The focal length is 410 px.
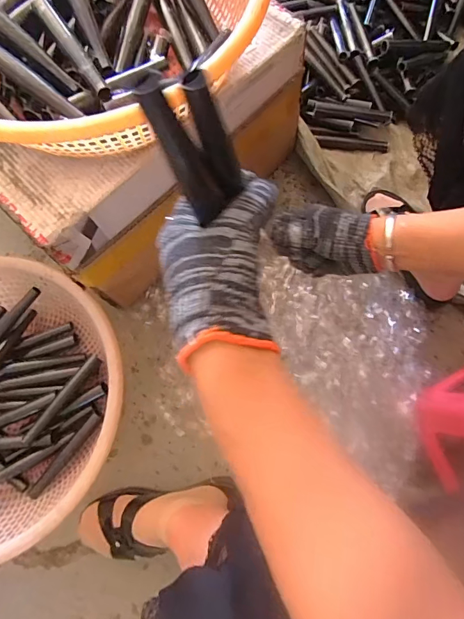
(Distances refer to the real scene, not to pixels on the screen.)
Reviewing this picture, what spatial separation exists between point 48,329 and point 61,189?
1.071ft

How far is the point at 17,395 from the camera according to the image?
2.287 feet

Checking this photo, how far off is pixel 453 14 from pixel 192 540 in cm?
104.9

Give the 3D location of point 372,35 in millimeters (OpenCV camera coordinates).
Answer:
(285, -557, 750)

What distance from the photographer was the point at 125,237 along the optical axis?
554mm

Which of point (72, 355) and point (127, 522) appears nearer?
point (127, 522)

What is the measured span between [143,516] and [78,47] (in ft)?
1.92

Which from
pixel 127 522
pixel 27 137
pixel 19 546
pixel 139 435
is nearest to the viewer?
pixel 27 137

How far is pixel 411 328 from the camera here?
2.208ft

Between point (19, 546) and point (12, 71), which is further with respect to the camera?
point (19, 546)

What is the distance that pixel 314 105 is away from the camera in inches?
29.61

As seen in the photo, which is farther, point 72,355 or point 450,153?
point 72,355

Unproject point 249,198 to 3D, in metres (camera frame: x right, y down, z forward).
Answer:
(0.012, -0.073, 0.253)

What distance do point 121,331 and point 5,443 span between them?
233mm

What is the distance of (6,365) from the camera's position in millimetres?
703

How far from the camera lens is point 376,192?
0.74m

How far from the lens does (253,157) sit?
2.541ft

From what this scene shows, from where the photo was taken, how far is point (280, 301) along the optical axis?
0.66 meters

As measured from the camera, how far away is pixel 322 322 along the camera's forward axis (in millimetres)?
666

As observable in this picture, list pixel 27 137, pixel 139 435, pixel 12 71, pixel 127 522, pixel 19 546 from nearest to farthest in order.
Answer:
1. pixel 27 137
2. pixel 12 71
3. pixel 19 546
4. pixel 127 522
5. pixel 139 435

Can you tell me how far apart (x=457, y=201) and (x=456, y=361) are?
33.0 centimetres

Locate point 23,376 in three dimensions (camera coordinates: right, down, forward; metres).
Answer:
(-0.336, 0.097, 0.703)

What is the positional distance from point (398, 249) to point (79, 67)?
399 millimetres
